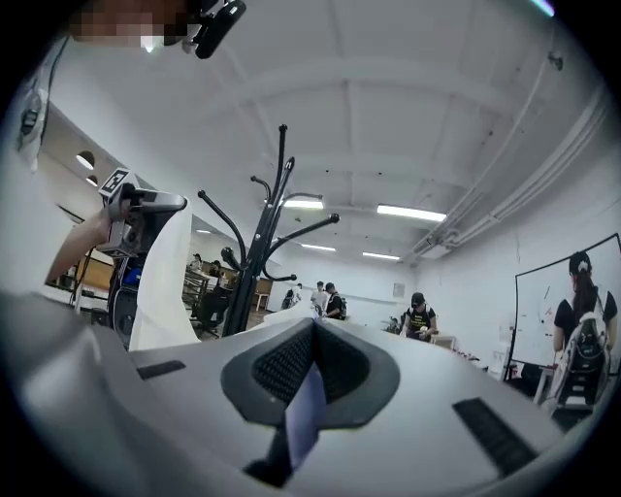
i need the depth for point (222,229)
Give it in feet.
About 11.0 ft
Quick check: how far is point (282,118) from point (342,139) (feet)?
About 3.5 ft
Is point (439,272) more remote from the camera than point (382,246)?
No
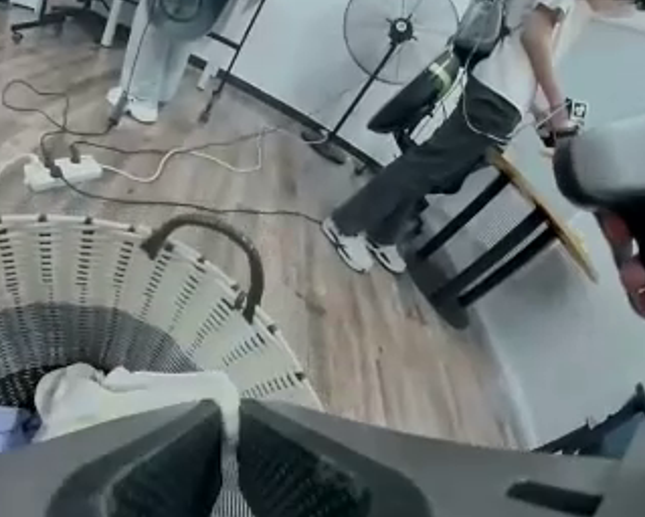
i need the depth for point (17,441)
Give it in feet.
About 0.8 ft
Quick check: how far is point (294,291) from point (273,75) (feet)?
About 6.8 ft
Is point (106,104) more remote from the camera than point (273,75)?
No
